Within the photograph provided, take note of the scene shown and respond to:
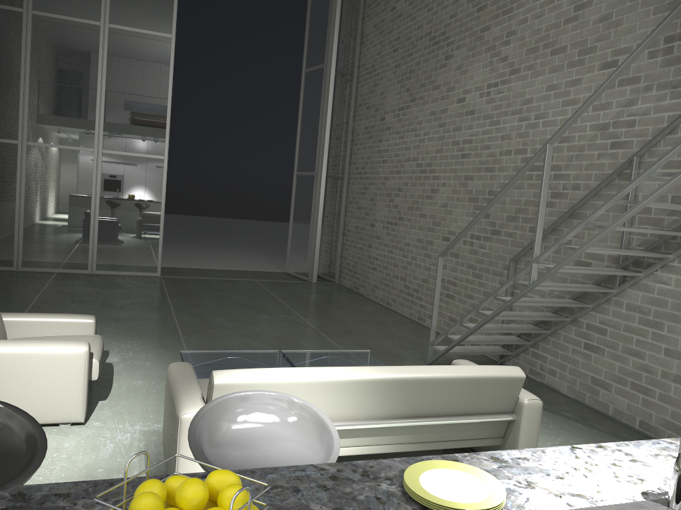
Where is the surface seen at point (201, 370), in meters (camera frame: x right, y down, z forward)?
(-1.01, 0.84, 4.29)

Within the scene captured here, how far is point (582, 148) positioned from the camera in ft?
17.5

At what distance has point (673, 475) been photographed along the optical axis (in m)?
1.30

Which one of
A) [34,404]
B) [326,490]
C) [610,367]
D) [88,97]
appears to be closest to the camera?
[326,490]

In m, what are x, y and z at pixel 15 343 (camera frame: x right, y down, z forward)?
(-1.98, 0.54, 3.59)

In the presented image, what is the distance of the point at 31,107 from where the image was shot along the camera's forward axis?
358 inches

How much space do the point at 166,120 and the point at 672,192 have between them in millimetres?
7773

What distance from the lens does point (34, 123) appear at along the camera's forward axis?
914cm

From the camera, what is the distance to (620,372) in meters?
4.81

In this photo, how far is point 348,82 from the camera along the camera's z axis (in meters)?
11.0

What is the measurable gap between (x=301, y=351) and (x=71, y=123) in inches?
255

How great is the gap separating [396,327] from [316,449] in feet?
19.5

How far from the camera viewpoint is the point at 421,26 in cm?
850

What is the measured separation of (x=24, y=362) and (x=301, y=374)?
72.1 inches

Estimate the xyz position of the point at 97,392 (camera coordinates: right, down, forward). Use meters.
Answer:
(-1.81, 1.03, 4.38)

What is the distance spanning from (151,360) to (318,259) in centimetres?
664

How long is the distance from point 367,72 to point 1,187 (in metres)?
6.24

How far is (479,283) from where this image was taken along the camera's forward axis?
6.79 metres

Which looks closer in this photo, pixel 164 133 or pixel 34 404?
pixel 34 404

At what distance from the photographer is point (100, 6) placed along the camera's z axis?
30.4 feet

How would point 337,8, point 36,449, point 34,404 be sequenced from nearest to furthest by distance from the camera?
point 36,449
point 34,404
point 337,8

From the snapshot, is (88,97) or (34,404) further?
(88,97)

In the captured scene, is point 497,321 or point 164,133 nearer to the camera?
point 497,321
